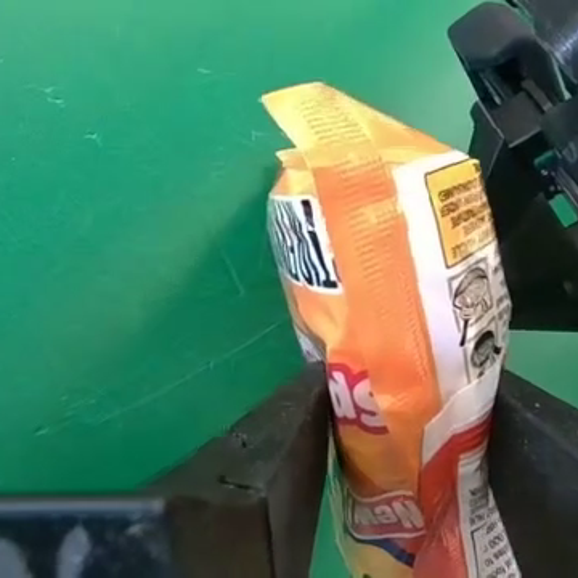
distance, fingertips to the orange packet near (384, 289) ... 34 millimetres
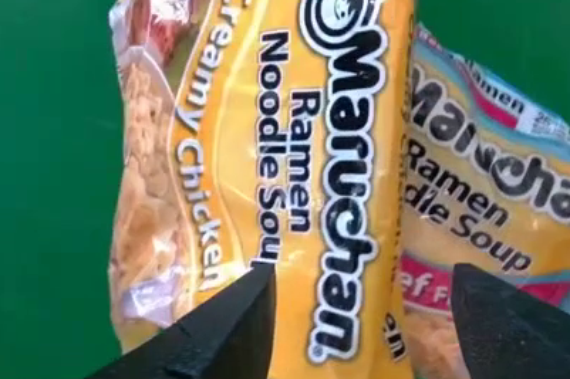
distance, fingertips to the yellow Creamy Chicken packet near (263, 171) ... 44 millimetres
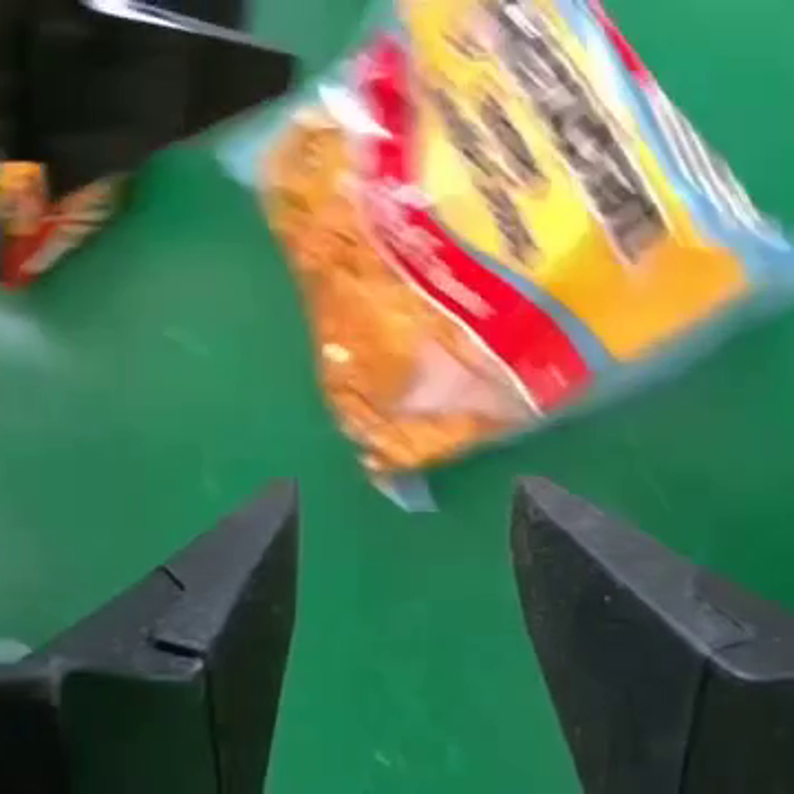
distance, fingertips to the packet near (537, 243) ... 85 millimetres
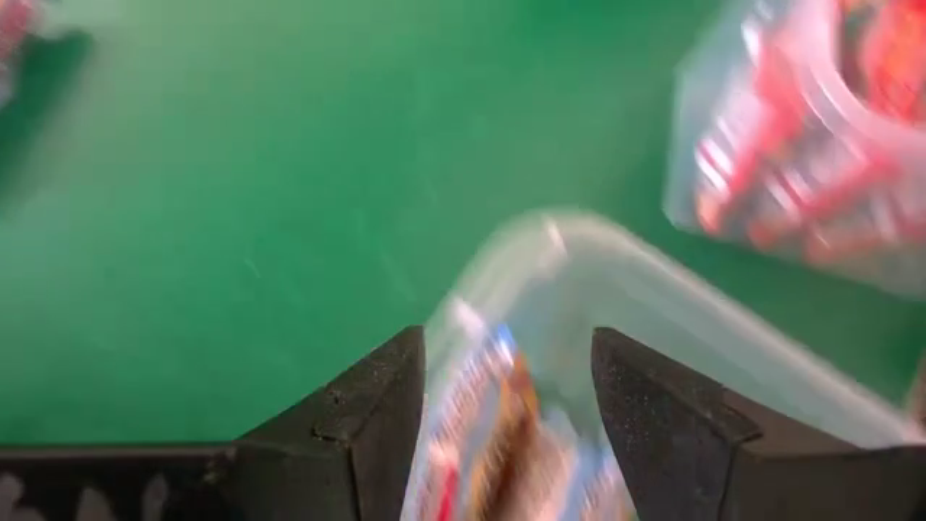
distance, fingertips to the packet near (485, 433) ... 69 millimetres
